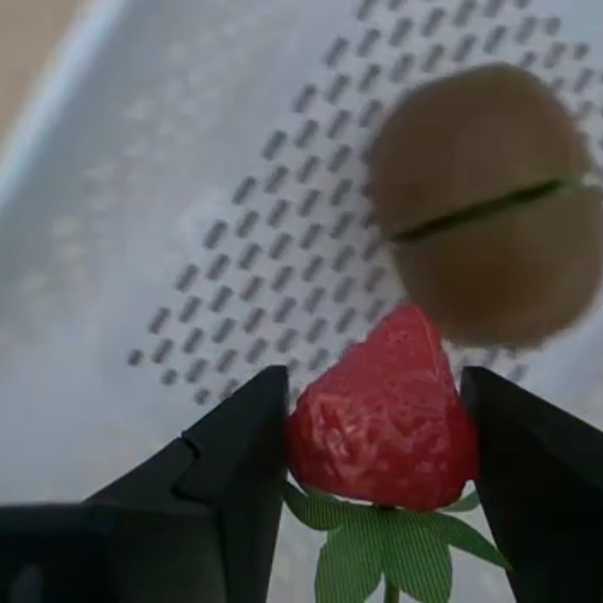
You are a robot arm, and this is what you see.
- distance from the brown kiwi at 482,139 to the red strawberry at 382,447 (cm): 7
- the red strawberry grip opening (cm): 3
